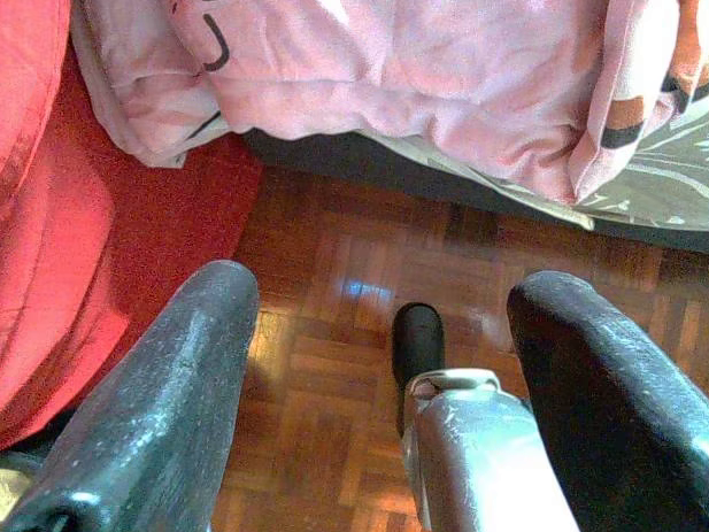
distance from camera to the point at (132,129)?
=> ~31.0 cm.
Camera distance of the point at (128,118)?
=> ~30.3 cm.
I need to know which is nearer the camera, the point at (323,410) or the point at (128,10).
=> The point at (128,10).
How far off is the point at (128,118) from the point at (591,477)?
=> ~32.6 cm.
